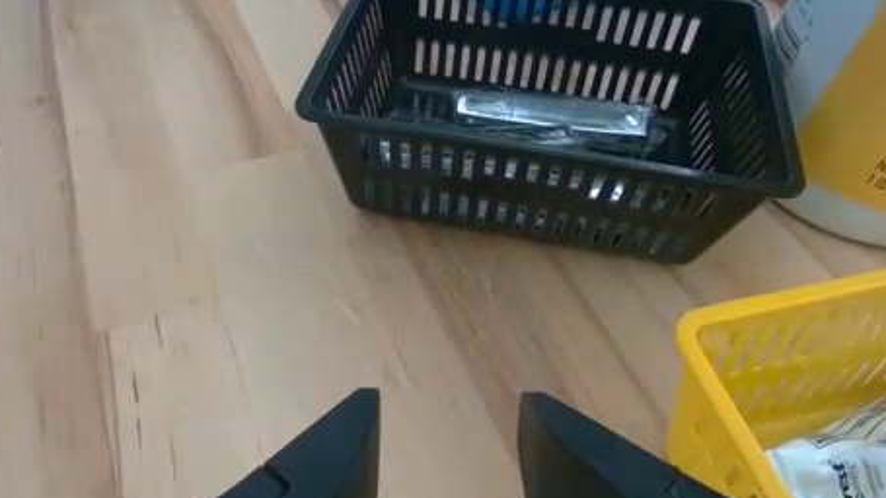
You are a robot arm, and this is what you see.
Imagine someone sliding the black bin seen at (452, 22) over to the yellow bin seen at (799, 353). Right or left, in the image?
Right.

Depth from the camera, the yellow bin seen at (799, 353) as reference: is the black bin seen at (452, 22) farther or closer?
Farther.

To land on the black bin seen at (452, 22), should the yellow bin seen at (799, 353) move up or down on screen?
Up.

